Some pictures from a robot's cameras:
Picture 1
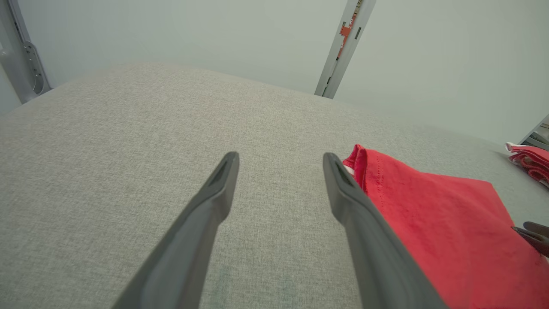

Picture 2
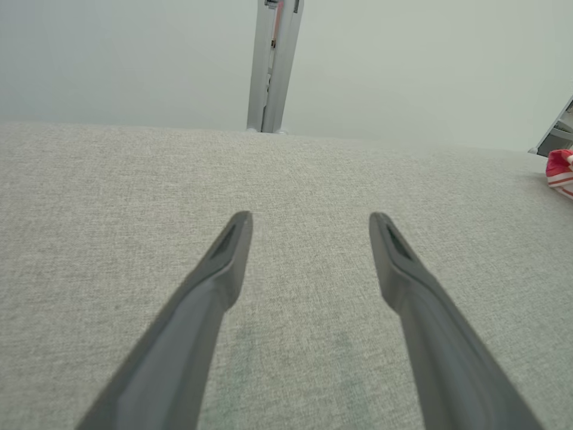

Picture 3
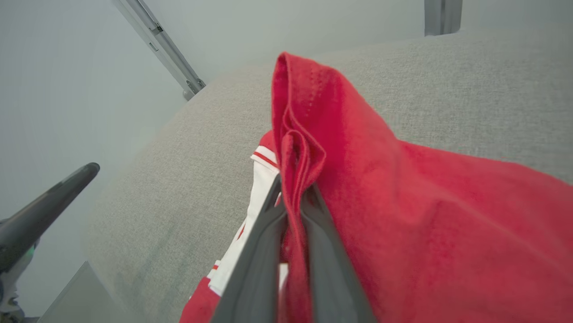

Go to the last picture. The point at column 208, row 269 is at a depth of 0.209 m.
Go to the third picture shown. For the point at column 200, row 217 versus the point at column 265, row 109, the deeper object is the point at column 265, row 109.
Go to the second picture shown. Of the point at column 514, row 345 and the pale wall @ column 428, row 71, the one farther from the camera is the pale wall @ column 428, row 71.
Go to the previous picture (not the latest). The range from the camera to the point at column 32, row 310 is 0.135 m.
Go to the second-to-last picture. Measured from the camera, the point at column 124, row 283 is 0.153 m away.
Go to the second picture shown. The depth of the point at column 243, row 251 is 0.090 m.
